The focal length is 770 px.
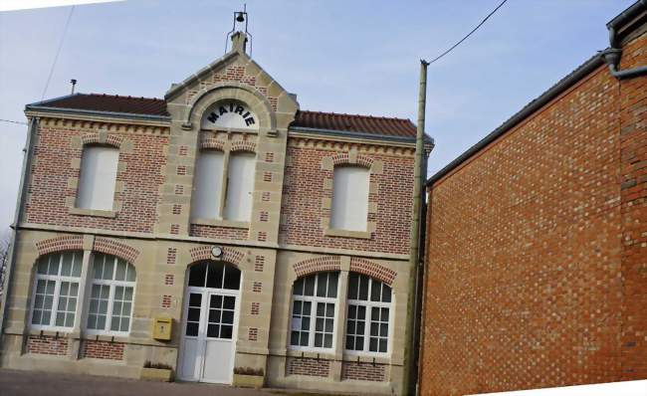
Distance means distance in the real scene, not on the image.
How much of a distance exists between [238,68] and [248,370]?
7.12 m

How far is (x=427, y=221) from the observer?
57.5 feet

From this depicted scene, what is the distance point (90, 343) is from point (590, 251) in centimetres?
1197

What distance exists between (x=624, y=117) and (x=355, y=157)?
961 cm

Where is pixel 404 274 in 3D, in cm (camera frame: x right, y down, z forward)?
(190, 178, 1802)

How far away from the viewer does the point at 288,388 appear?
1722 centimetres

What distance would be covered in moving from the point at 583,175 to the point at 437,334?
6.73 m

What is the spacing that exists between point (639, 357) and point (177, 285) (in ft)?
37.5

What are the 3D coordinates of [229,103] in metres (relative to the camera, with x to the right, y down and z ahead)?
(-2.25, -2.25, 18.41)

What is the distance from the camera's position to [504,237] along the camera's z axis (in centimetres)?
1262

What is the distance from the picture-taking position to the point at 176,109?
18.2 meters

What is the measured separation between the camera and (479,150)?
1431 cm

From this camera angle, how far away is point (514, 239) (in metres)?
12.2

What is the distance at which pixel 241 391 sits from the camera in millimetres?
16047

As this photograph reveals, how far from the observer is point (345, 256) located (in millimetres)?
17922

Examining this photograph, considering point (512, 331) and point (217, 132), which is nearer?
point (512, 331)

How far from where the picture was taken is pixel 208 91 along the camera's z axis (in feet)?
59.9

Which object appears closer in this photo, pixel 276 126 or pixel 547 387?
pixel 547 387

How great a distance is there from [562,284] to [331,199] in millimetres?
8494

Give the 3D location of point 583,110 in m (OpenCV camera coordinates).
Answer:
(3.47, -1.16, 10.24)
